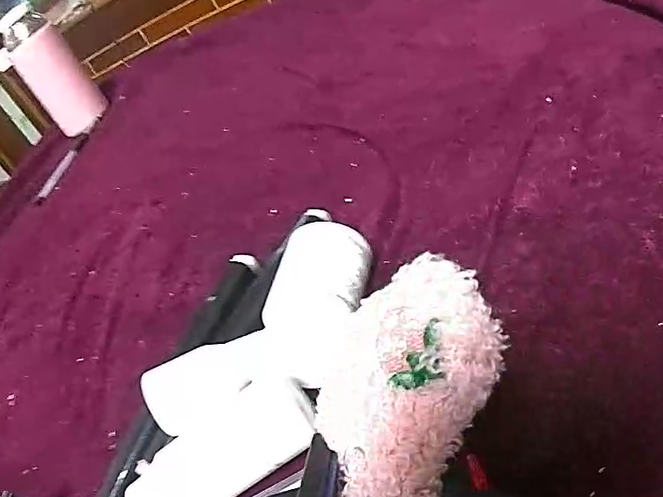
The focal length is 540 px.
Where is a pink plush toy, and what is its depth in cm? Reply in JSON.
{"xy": [419, 360], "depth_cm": 10.1}
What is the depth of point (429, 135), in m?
0.287
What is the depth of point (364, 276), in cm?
21.7
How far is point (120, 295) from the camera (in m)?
0.303
